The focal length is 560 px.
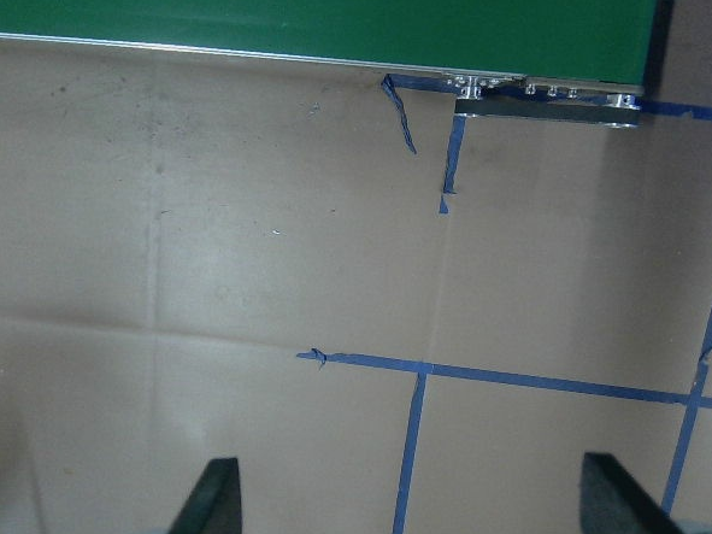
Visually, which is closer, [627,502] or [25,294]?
[627,502]

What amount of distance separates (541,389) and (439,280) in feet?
0.443

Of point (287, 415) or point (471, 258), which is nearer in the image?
point (471, 258)

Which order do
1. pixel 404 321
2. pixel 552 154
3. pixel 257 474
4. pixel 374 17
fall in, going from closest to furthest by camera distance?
pixel 374 17 → pixel 552 154 → pixel 404 321 → pixel 257 474

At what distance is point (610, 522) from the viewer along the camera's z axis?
127 millimetres

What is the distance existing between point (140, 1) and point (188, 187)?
148 mm

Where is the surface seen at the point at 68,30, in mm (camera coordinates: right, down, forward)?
(-201, -165, 393)

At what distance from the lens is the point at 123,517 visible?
553 millimetres

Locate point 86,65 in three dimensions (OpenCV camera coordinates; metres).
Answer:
(-0.223, -0.166, 0.465)

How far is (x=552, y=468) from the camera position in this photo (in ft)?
1.664

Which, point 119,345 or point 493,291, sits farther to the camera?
point 119,345

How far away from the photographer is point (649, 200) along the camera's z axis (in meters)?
0.453

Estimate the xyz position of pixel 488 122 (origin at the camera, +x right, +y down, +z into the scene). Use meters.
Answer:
(0.107, -0.117, 0.451)

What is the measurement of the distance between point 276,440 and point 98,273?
0.725 ft

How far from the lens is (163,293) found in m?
0.502

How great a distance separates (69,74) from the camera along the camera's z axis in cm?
46.8

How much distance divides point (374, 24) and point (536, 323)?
277 mm

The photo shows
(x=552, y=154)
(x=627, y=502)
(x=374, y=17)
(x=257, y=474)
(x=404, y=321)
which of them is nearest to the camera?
(x=627, y=502)

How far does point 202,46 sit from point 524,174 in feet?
0.867

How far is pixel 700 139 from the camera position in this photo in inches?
17.34

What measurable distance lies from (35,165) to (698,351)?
0.592 metres

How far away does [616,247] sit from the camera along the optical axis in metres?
0.463

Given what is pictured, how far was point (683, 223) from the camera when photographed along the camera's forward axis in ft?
1.492
